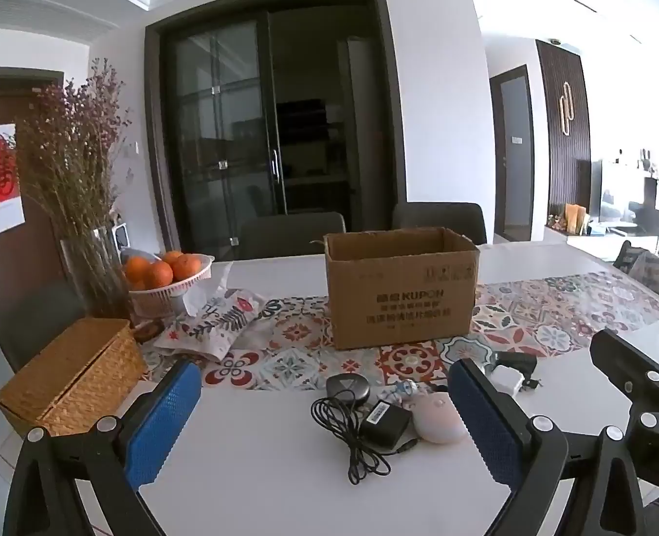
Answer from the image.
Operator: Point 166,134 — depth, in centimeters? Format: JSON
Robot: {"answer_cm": 163.2}
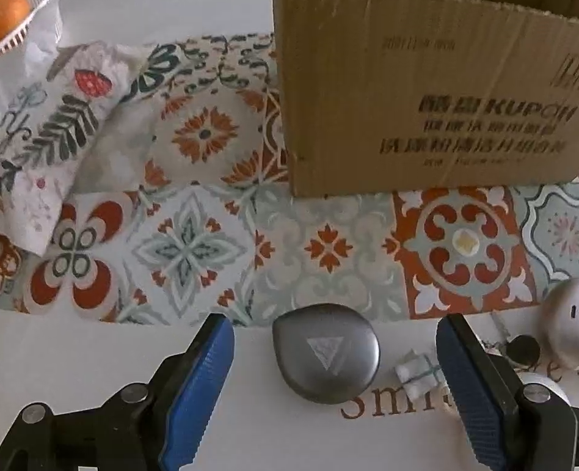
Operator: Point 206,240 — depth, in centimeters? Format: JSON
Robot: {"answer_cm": 24.4}
